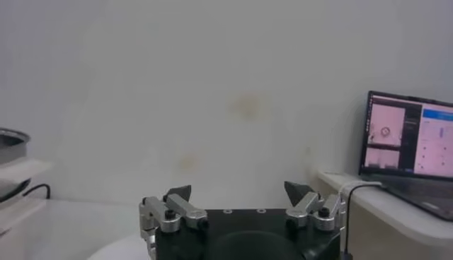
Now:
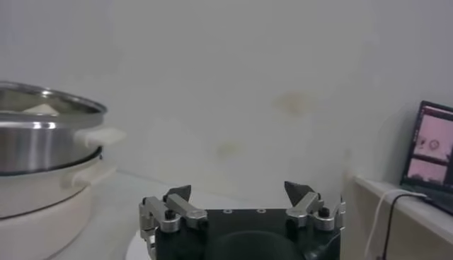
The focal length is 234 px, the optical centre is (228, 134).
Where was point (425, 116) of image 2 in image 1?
[373, 106]
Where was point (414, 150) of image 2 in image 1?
[368, 139]
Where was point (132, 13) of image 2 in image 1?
[63, 29]
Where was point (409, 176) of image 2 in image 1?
[366, 165]
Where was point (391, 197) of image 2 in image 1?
[347, 190]
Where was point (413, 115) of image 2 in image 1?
[363, 106]
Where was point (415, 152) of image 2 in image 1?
[369, 141]
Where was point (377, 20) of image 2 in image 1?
[317, 16]
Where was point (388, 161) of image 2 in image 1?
[347, 153]
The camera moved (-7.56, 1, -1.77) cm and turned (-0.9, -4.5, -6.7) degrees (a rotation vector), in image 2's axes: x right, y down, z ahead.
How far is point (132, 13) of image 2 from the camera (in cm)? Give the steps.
In image 1: (63, 29)
Lens distortion: small
With the camera's turn undone = (63, 29) rotated by (0.9, 4.5, 6.7) degrees = (101, 13)
Parallax in x = 101 - 132 = -31 px
Pixels from centre = 101 - 228 = -127 px
Depth = (focal length * move right - pixels from centre * move ahead) / parallax = (234 * (-7.56) - (-127) * (-1.77)) / (-31) = (-1769.04 - 224.79) / (-31) = -1993.83 / (-31) = 64.3 cm
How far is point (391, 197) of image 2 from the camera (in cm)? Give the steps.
In image 1: (347, 190)
Lens distortion: small
With the camera's turn undone = (347, 190) rotated by (0.9, 4.5, 6.7) degrees = (363, 204)
Parallax in x = 363 - 391 = -28 px
Pixels from centre = 363 - 228 = 135 px
Depth = (focal length * move right - pixels from centre * move ahead) / parallax = (234 * (-7.56) - 135 * (-1.77)) / (-28) = (-1769.04 - (-238.95)) / (-28) = -1530.09 / (-28) = 54.6 cm
